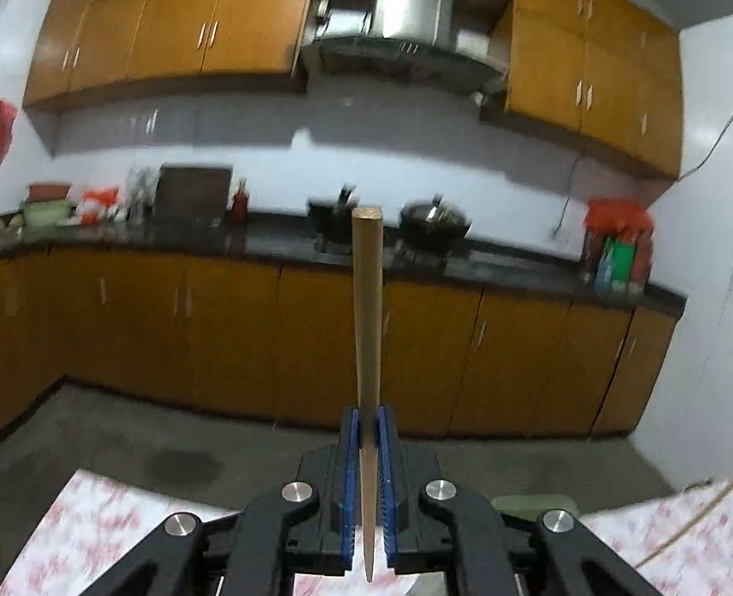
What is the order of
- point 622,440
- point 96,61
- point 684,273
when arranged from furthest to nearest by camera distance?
point 622,440
point 684,273
point 96,61

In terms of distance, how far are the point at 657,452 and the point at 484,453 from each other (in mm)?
1030

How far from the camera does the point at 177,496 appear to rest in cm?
105.7

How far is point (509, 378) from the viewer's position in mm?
1511

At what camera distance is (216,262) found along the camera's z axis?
4.352 ft

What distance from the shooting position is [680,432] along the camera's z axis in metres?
1.319

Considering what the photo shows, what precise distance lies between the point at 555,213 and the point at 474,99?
0.762 meters

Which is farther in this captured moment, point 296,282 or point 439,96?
point 439,96

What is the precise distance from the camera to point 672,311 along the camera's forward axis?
1.462 meters

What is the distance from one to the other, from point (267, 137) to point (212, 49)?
56.4 cm

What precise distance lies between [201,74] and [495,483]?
2.135 meters

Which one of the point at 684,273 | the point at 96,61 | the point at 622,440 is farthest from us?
the point at 622,440

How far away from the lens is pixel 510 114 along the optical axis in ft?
4.929

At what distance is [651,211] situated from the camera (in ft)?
5.733

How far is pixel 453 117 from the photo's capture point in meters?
1.754

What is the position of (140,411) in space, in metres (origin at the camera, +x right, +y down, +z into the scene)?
(-1.033, 0.499, 1.448)

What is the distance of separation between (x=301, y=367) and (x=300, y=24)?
4.700 feet

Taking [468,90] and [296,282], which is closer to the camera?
[296,282]

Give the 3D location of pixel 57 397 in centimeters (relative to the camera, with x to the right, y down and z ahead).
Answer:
(-152.2, 45.6, 135.1)

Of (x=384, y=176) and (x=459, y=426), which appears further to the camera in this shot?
(x=384, y=176)

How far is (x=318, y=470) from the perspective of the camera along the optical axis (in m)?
0.086

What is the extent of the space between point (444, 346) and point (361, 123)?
1146 mm

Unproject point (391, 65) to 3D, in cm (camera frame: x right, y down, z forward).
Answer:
(10.7, -103.0, 144.9)
